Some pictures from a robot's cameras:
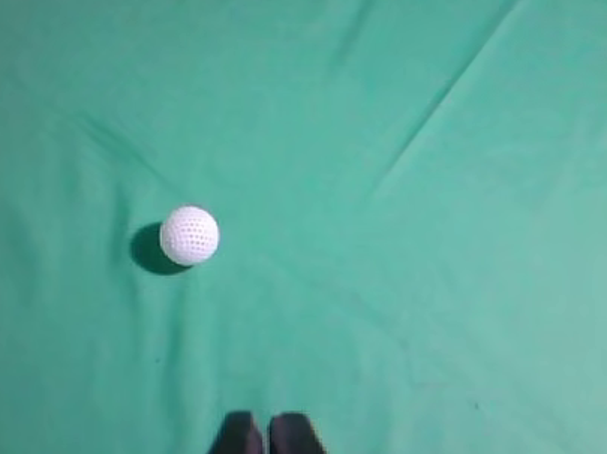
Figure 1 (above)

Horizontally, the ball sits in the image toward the left.
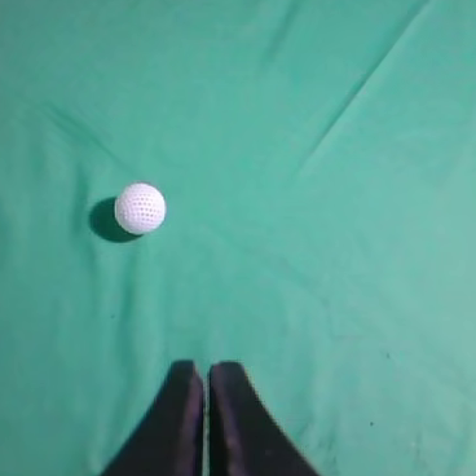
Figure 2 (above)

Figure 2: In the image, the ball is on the left.
